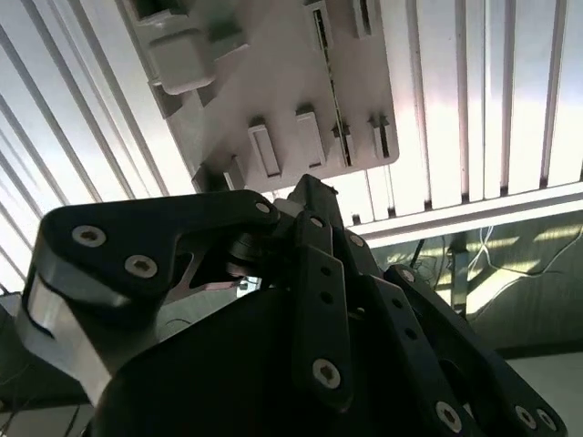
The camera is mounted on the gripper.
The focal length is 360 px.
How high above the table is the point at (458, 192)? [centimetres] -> 0.0 centimeters.
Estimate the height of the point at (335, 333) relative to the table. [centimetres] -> 29.7 centimeters.
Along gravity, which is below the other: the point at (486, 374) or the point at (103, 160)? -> The point at (103, 160).
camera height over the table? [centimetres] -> 35.0 centimeters.
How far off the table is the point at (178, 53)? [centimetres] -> 14.4 centimeters.
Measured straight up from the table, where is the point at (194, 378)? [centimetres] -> 31.2 centimeters.
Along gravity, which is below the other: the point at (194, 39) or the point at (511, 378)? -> The point at (194, 39).
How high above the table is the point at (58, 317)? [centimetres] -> 29.9 centimeters.
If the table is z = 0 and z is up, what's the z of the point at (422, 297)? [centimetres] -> 26.5 centimeters.
